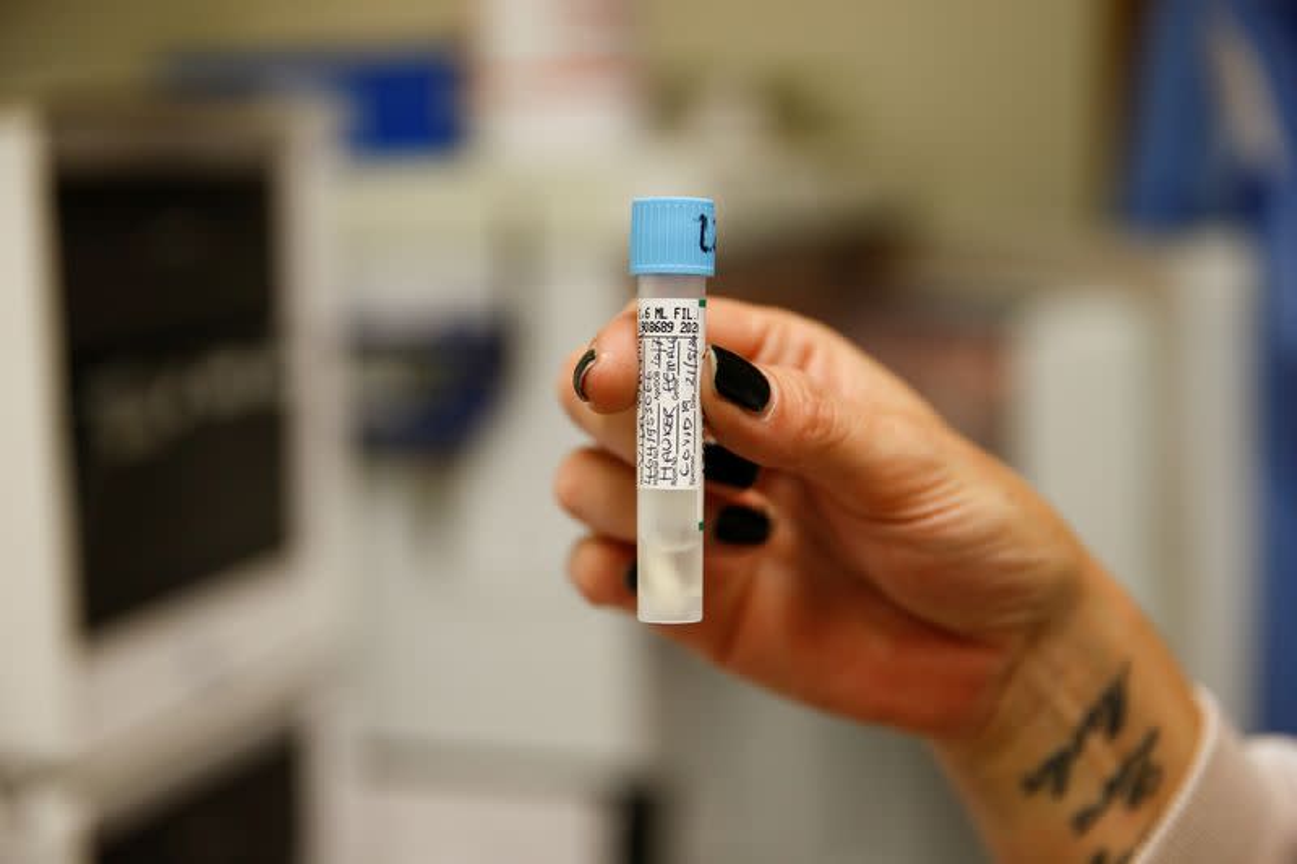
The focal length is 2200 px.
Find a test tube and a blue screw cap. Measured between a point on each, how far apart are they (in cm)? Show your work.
Test tube: at (670, 399), depth ≈ 42.2 cm
Blue screw cap: at (673, 235), depth ≈ 42.0 cm
Offset in the image plane ≈ 3.1 cm
Depth offset = 42.2 - 42.0 = 0.2 cm
Total distance = √(offset in the image plane² + depth offset²) = √(3.1² + 0.2²) = 3.1 cm
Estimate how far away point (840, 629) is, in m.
0.51
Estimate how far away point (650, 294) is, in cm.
42.3
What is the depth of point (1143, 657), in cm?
50.6
